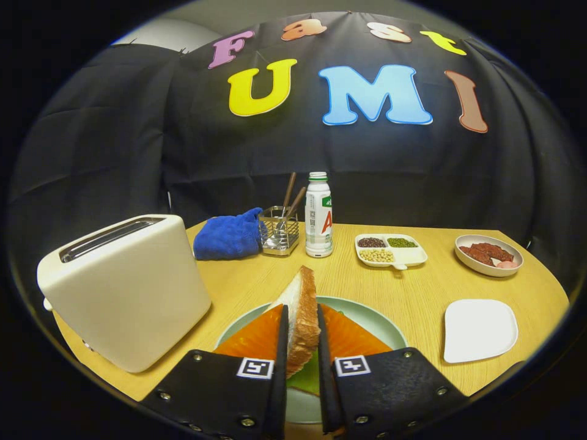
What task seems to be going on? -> A gripper is handling a slice of bread over a plate, perhaps to make a sandwich or toast.
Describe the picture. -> A fisheye view shows a gripper with orange fingers at a slice of bread over a pale green plate, on a wooden table with a white toaster, a blue cloth, a wire basket, a bottle and food dishes, in front of a black curtain with colourful letters.
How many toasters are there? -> One toaster.
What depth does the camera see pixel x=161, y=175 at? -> Depth: 882 mm.
